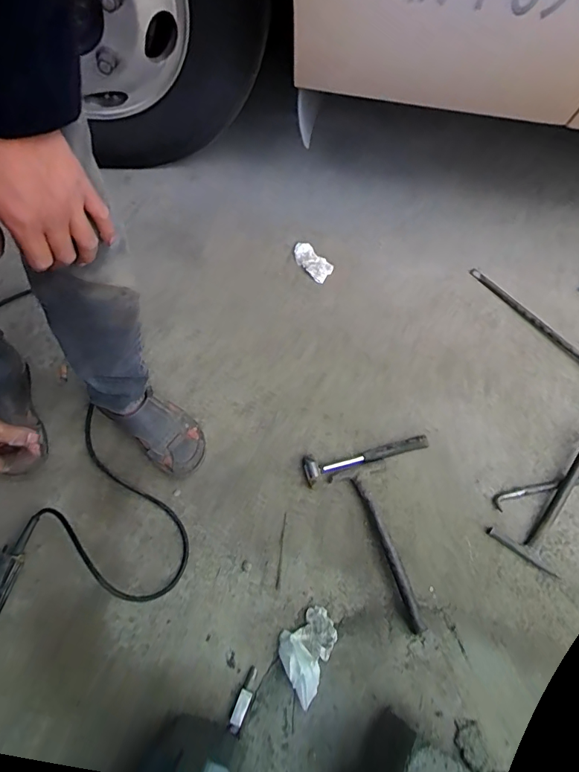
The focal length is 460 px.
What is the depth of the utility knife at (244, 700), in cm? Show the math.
Edge pixels: (256, 668), (231, 733)
Physical size across the view ≈ 10.2 cm
Apparent size = sqrt((256 - 231)^2 + (733 - 668)^2) = 70 px
Depth = focal length * physical size / apparent size = 460 * 10.2 / 70 = 67.0 cm
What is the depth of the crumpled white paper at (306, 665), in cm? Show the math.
Edge pixels: (319, 606), (303, 710)
Physical size across the view ≈ 15.9 cm
Apparent size = sqrt((319 - 303)^2 + (710 - 606)^2) = 105 px
Depth = focal length * physical size / apparent size = 460 * 15.9 / 105 = 69.7 cm
